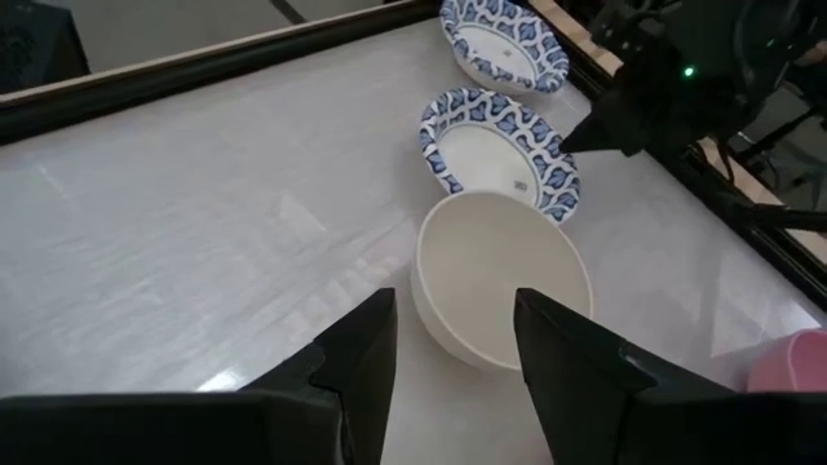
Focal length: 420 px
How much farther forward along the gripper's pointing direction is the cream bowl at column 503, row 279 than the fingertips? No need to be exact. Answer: Close to 282 millimeters.
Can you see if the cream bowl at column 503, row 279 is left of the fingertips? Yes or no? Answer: No
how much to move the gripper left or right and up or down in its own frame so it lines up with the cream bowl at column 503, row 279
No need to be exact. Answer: Move the gripper 75 millimeters right and 128 millimeters down.
